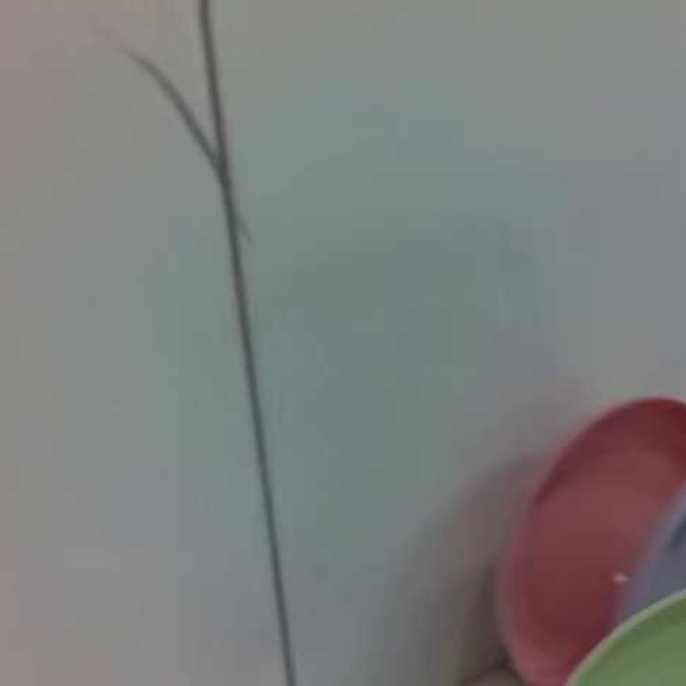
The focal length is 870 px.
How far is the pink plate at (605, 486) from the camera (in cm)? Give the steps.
True size ≈ 18.0 cm
Edge pixels: (510, 652), (668, 398)
Size in pixels = √((668 - 510)² + (652 - 398)²) = 299 px
Depth = focal length · true size / size in pixels = 870 · 18.0 / 299 = 52.4 cm
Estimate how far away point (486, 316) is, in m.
0.50
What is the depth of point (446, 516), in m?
0.53
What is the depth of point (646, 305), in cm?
59.1
